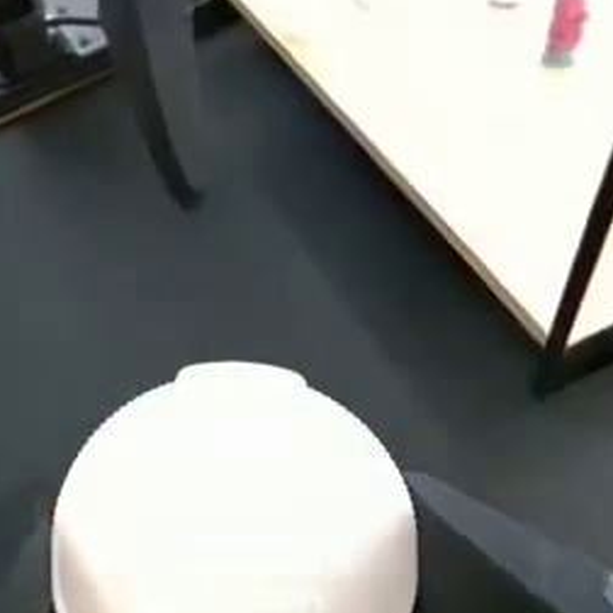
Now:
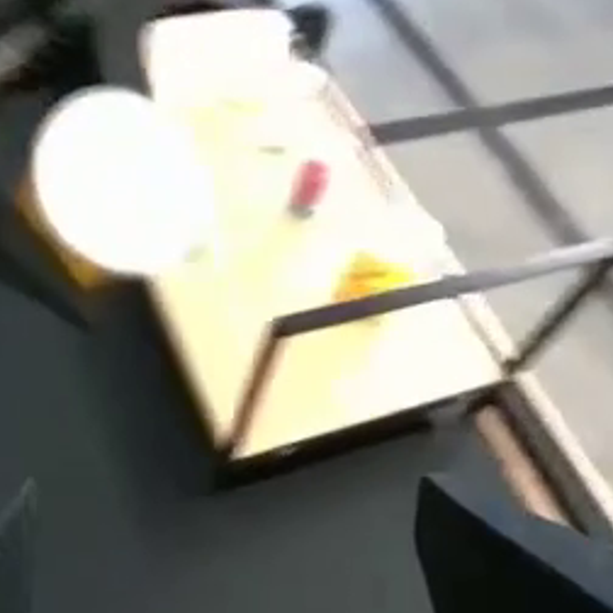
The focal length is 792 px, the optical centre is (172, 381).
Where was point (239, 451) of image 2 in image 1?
[570, 338]
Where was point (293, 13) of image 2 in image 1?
out of view
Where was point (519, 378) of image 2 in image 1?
out of view
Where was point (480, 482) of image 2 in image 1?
out of view
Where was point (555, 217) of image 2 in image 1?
out of view
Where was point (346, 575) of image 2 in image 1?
out of view
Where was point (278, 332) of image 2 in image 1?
out of view
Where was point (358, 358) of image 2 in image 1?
out of view
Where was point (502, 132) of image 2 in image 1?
out of view
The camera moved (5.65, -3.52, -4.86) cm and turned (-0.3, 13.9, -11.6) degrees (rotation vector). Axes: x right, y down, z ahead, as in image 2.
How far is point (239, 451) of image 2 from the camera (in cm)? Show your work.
Same point in image 1: (570, 338)
Lens distortion: small
With the camera's turn undone = (570, 338) rotated by (0.3, -13.9, 11.6) degrees = (354, 393)
Disparity in x = 354 - 239 = 115 px
Pixels from centre = 354 - 172 = 182 px
Depth = (focal length · move right - pixels from centre · move ahead) / disparity = (792 · 5.65 - 182 · (-4.86)) / 115 = (4474.8 - (-884.52)) / 115 = 5359.32 / 115 = 46.6 cm
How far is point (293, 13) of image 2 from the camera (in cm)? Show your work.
Same point in image 1: out of view, so can't triangulate
Estimated depth ≈ 70.6 cm
